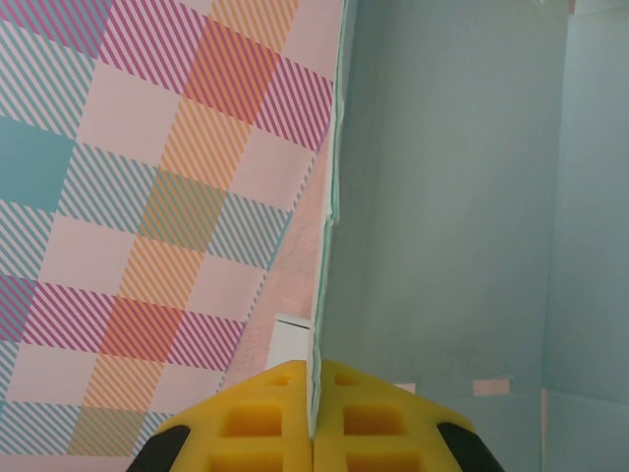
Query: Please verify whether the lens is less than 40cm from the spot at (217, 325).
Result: no
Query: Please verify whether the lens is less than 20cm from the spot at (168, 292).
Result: no
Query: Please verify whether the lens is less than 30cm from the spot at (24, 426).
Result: no
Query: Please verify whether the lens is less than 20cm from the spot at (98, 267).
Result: no
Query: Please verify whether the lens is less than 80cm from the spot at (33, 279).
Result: yes
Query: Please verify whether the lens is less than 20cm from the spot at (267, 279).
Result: no
